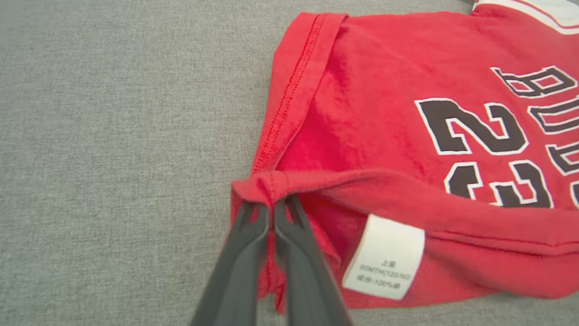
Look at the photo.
Pixel (33, 261) is it farther from camera than pixel (311, 252)? True or false?
=> true
Depth of pixel (505, 174) from the viewer?
=> Pixel (505, 174) sits 196 millimeters from the camera.
Compute the depth of pixel (220, 271) in camera coordinates.
=> Judging by eye, pixel (220, 271) is 66 millimeters from the camera.
